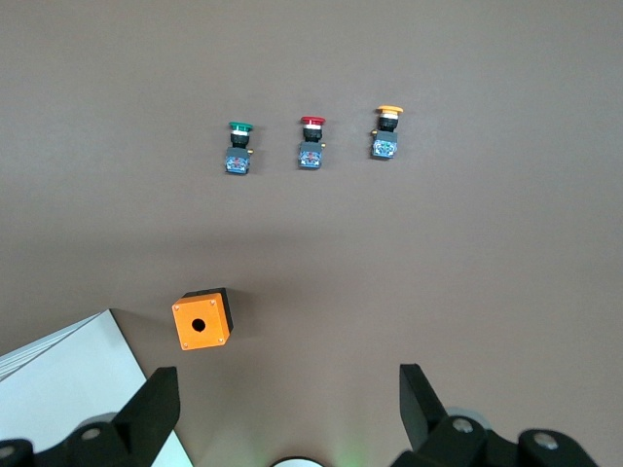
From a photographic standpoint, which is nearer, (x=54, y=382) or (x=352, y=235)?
(x=54, y=382)

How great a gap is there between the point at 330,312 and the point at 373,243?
142 mm

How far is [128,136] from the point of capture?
0.612 m

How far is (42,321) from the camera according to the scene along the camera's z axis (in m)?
0.670

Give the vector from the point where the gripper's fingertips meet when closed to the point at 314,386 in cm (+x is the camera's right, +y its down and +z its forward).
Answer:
(1.3, 21.7, 52.0)

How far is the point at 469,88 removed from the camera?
588 mm

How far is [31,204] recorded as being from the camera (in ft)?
2.081

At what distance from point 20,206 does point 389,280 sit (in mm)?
642

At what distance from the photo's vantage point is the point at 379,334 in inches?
26.11

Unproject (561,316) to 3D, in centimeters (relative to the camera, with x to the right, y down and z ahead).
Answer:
(43.2, 14.3, 65.1)

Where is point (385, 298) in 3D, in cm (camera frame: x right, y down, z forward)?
(12.5, 10.9, 65.1)

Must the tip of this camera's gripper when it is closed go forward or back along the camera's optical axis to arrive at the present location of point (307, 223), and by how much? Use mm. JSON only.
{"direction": "forward", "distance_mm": 468}

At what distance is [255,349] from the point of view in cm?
67.3

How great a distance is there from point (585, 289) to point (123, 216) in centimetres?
80.1

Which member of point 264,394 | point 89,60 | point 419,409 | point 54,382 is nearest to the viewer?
point 419,409

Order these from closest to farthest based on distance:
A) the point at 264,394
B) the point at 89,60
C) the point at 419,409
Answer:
the point at 419,409
the point at 89,60
the point at 264,394

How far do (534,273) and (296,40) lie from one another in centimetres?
55.0

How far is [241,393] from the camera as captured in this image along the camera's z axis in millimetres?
689

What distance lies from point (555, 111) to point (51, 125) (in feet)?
2.671

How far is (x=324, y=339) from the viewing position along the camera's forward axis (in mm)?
667

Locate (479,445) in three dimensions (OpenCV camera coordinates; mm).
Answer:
(43, 54, 97)

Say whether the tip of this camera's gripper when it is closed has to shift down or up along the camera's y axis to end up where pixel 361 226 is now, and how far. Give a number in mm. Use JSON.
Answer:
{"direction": "up", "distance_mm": 74}

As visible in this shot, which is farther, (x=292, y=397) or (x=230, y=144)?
(x=292, y=397)

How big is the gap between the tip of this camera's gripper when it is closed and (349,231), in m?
0.479

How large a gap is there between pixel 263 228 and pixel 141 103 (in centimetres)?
28.0

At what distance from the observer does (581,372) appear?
0.669 m
